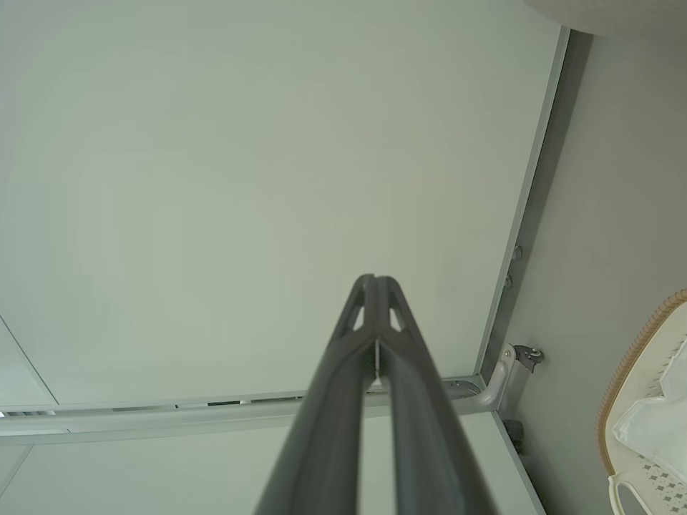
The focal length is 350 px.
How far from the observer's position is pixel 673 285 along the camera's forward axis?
0.473 meters

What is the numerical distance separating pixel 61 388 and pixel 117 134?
735 mm

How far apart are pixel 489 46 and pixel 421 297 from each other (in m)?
0.551

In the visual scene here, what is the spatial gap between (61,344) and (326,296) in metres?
0.659

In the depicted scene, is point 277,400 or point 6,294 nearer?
point 6,294

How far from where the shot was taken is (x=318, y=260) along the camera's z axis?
0.802m

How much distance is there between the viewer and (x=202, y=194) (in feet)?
2.334

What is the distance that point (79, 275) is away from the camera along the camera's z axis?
2.568ft

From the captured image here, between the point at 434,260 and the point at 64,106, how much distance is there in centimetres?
77.7

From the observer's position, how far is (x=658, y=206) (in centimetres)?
49.3

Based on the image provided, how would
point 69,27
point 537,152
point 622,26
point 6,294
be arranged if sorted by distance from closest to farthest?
1. point 622,26
2. point 69,27
3. point 537,152
4. point 6,294

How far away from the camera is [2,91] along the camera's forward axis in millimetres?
600

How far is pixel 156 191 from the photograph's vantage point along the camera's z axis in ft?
2.299

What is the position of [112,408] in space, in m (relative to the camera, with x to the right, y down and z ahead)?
(-0.645, 0.422, 1.002)

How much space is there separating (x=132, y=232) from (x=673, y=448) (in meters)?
0.950

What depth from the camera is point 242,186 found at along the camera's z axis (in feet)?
2.322

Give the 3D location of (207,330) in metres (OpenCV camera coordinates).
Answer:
(-0.333, 0.181, 0.881)

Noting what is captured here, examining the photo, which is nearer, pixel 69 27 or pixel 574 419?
pixel 69 27

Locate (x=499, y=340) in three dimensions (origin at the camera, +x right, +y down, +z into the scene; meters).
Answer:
(0.461, 0.245, 1.010)

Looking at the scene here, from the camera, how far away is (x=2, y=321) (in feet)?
2.681

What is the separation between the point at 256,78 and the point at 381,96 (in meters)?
0.223

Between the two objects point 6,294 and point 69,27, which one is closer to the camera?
point 69,27

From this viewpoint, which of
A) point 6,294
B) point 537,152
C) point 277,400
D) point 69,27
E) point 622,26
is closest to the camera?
point 622,26
